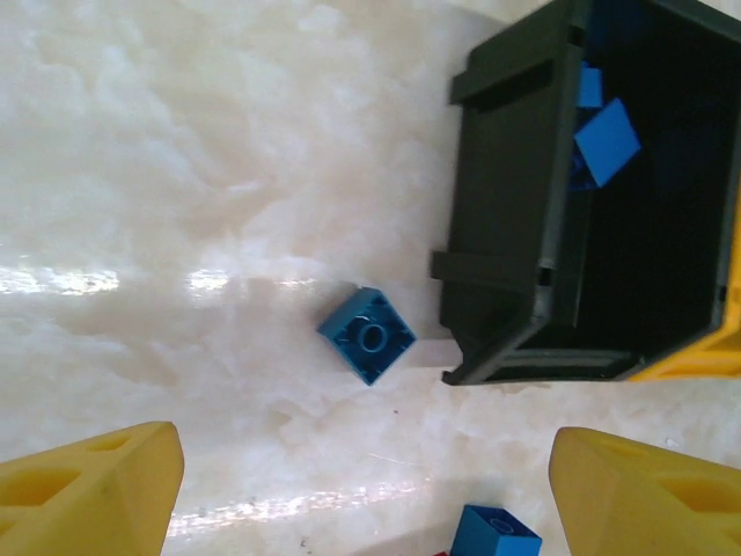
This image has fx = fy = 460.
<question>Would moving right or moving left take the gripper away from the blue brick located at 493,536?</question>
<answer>left</answer>
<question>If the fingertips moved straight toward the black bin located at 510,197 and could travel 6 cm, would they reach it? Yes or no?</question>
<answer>no</answer>
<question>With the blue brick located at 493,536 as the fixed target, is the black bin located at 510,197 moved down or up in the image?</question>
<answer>down</answer>
